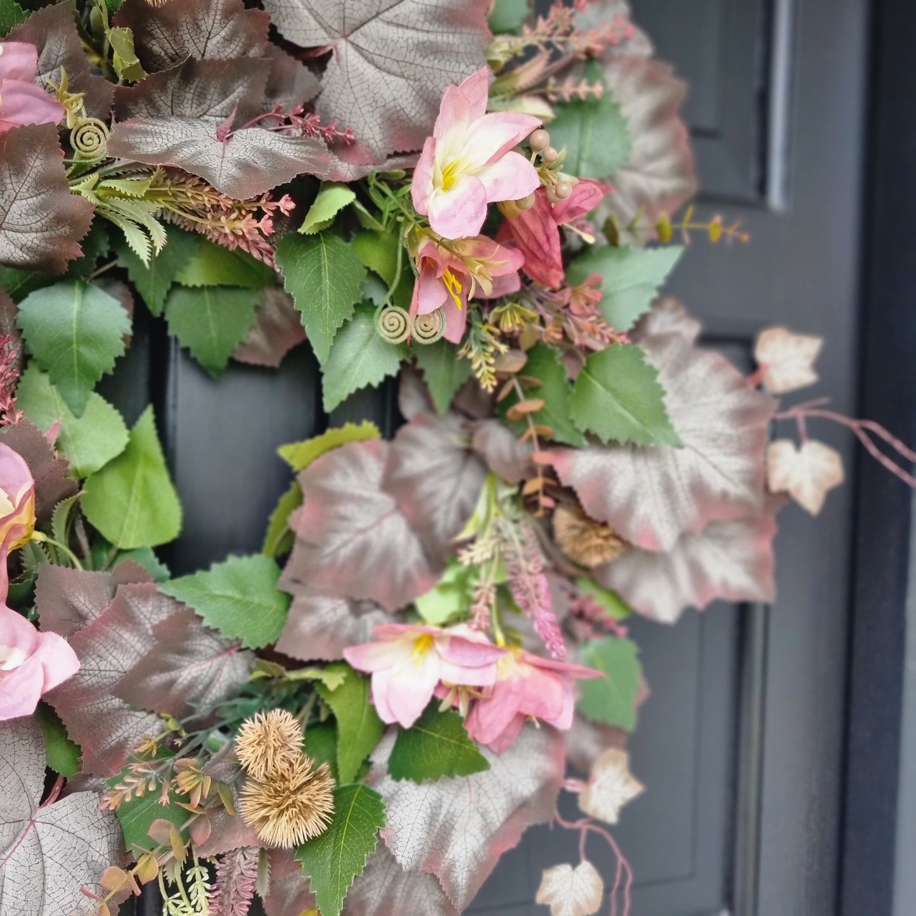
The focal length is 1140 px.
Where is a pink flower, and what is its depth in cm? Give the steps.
Pixel: (471, 160)
Edge pixels: (447, 237), (487, 69)
Span in the image = √((487 - 447)² + (237 - 69)²) = 173 px
Real span ≈ 7.3 cm
Distance from the camera = focal length · real span / span in the image = 1140 · 7.3 / 173 = 48.1 cm
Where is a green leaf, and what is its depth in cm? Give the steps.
Pixel: (134, 493)
Edge pixels: (129, 548), (148, 407)
Span in the image = √((148 - 129)² + (548 - 407)²) = 142 px
Real span ≈ 6.7 cm
Distance from the camera = focal length · real span / span in the image = 1140 · 6.7 / 142 = 53.8 cm
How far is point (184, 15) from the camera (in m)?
0.486
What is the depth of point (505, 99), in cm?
54.4
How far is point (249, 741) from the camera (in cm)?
49.0
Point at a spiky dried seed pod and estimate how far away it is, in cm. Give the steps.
Pixel: (290, 804)
Edge pixels: (247, 825), (333, 782)
Span in the image = √((333 - 247)² + (825 - 782)²) = 96 px
Real span ≈ 4.1 cm
Distance from the camera = focal length · real span / span in the image = 1140 · 4.1 / 96 = 48.7 cm
